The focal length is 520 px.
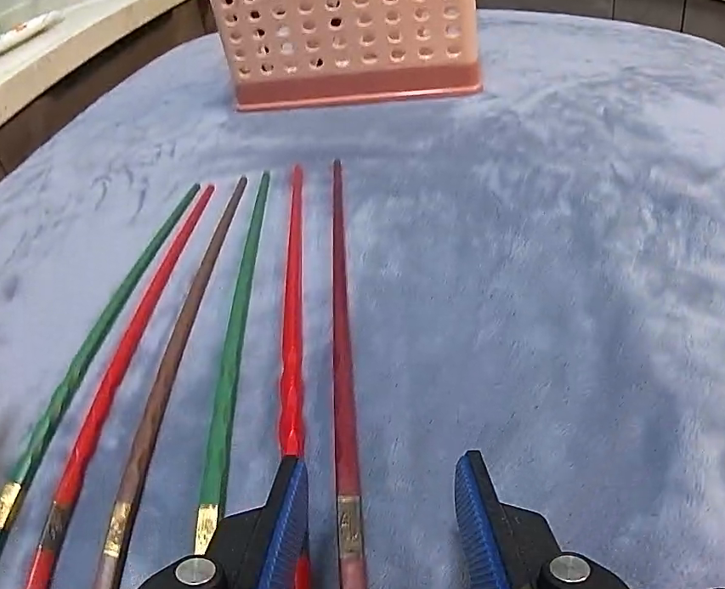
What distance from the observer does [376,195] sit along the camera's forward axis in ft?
0.884

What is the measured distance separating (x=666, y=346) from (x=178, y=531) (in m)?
0.186

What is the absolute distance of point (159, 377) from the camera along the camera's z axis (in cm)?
19.6

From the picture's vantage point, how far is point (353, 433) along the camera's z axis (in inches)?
6.66

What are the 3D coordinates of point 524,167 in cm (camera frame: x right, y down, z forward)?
(8.7, -7.0, 27.1)

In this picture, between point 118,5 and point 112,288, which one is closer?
point 112,288

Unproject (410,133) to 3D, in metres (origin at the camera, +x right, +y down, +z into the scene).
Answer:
(0.029, -0.100, 0.315)

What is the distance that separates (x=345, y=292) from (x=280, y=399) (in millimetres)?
56

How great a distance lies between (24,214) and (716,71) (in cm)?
60.0

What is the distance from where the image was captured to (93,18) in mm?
587

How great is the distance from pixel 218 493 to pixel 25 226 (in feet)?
0.928

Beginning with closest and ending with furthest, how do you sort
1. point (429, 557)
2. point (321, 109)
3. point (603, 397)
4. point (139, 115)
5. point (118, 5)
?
point (429, 557) → point (603, 397) → point (321, 109) → point (139, 115) → point (118, 5)

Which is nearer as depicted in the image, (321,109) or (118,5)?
(321,109)

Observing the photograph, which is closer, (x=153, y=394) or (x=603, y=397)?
(x=603, y=397)

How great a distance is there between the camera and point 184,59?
54.8cm

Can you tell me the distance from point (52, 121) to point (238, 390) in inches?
21.05

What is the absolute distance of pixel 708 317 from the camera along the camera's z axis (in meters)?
0.180

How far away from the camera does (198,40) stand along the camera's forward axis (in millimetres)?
607

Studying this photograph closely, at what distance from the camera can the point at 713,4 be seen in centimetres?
61.1

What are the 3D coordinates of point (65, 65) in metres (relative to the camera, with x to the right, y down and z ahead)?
(-0.357, -0.283, 0.520)

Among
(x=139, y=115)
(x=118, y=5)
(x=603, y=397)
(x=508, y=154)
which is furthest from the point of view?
(x=118, y=5)

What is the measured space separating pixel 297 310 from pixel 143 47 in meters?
0.659

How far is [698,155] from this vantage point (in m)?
0.268
